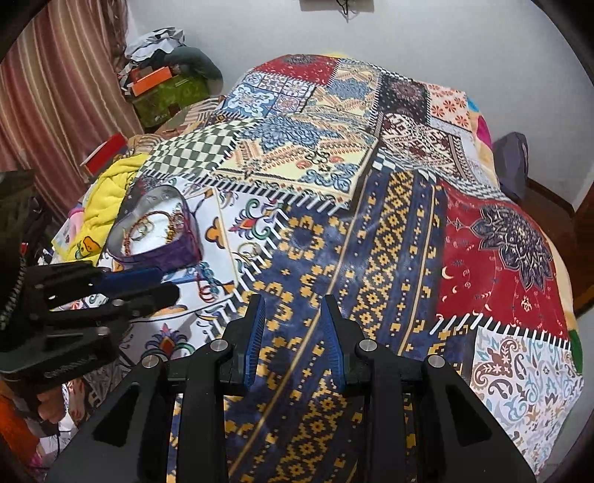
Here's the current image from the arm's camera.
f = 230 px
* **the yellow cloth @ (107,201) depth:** 0.404 metres.
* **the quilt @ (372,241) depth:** 0.188 metres.
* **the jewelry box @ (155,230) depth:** 0.202 metres.
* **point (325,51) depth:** 0.973 metres.
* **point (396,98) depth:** 0.450 metres.
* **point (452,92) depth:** 0.425 metres.
